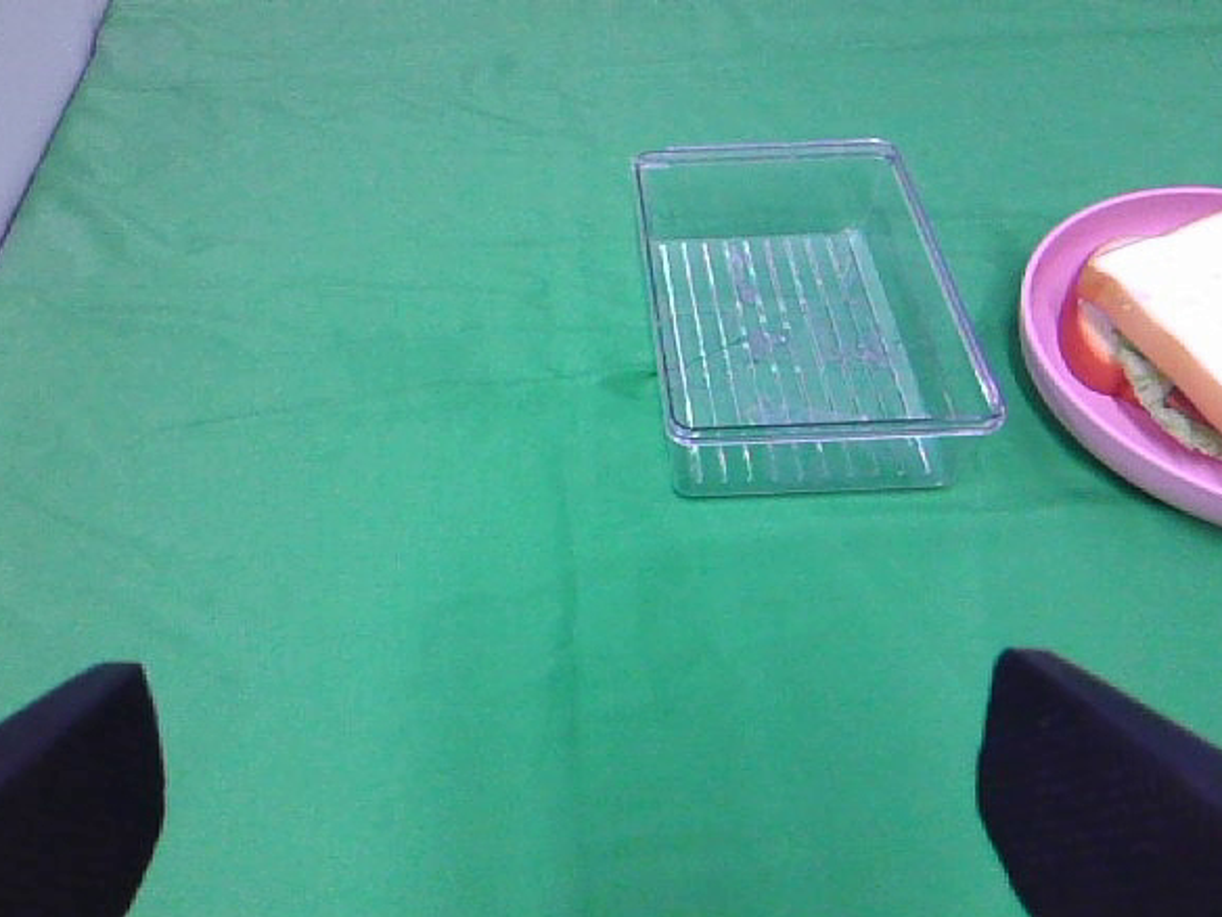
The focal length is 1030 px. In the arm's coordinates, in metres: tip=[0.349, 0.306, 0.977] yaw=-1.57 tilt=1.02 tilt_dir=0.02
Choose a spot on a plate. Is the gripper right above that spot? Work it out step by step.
Plate: pixel (1110, 428)
Going straight down, the gripper lands: below the picture
Offset right in the picture ≈ 0.226 m
Offset up in the picture ≈ 0.226 m
Picture right, in the arm's axes = (cos(yaw), sin(yaw)) = (cos(-1.57), sin(-1.57)) = (0.001, -1.000)
Picture up, in the arm's axes = (-sin(yaw), cos(yaw)) = (1.000, 0.001)
Move = offset right × picture right + offset up × picture up = 0.226 × (0.001, -1.000) + 0.226 × (1.000, 0.001) = (0.226, -0.226) m
Target = tip + move = (0.349, 0.306) + (0.226, -0.226) = (0.575, 0.080) m
Length of the move = √(0.226² + (-0.226)²) = 0.320 m
Lined up (within 0.02 m)? 0.320 ≥ 0.02, so no
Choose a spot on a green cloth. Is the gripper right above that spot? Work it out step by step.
Green cloth: pixel (291, 430)
Going straight down, the gripper lands: below the picture
Offset right in the picture ≈ -0.127 m
Offset up in the picture ≈ 0.248 m
Picture right, in the arm's axes = (cos(yaw), sin(yaw)) = (cos(-1.57), sin(-1.57)) = (0.001, -1.000)
Picture up, in the arm's axes = (-sin(yaw), cos(yaw)) = (1.000, 0.001)
Move = offset right × picture right + offset up × picture up = -0.127 × (0.001, -1.000) + 0.248 × (1.000, 0.001) = (0.248, 0.127) m
Target = tip + move = (0.349, 0.306) + (0.248, 0.127) = (0.597, 0.433) m
Length of the move = √(0.248² + 0.127²) = 0.279 m
Lined up (within 0.02 m)? 0.279 ≥ 0.02, so no
